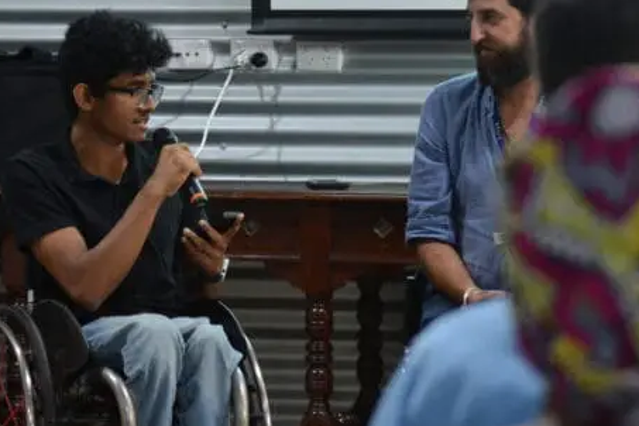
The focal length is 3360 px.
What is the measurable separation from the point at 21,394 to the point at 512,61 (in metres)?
1.40

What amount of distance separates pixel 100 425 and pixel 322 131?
3.05 meters

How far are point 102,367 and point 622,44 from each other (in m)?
5.04

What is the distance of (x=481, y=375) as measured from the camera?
2576mm

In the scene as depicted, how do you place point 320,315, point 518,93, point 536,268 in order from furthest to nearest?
point 320,315 → point 518,93 → point 536,268

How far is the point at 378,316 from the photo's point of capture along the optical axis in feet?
35.8

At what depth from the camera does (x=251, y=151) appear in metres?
11.3

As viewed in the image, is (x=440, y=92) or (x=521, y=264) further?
(x=440, y=92)

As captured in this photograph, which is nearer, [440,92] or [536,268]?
[536,268]

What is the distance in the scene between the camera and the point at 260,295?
450 inches

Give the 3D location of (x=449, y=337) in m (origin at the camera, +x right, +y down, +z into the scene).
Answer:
(0.10, 0.10, 2.63)

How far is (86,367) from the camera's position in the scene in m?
7.77

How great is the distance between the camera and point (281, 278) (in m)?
11.2

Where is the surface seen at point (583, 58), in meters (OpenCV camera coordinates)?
(0.22, -0.13, 2.79)

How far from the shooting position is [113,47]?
8155 millimetres

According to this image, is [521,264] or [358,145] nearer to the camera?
[521,264]

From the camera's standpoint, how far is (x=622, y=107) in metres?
1.83

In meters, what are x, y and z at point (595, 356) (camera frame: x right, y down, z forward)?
(0.15, 0.08, 1.79)

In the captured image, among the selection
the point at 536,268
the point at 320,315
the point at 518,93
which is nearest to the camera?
the point at 536,268

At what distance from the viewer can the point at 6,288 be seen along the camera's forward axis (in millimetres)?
10175

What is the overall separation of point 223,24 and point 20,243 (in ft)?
11.0

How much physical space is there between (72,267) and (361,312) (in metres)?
3.09

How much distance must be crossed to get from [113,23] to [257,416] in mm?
1029
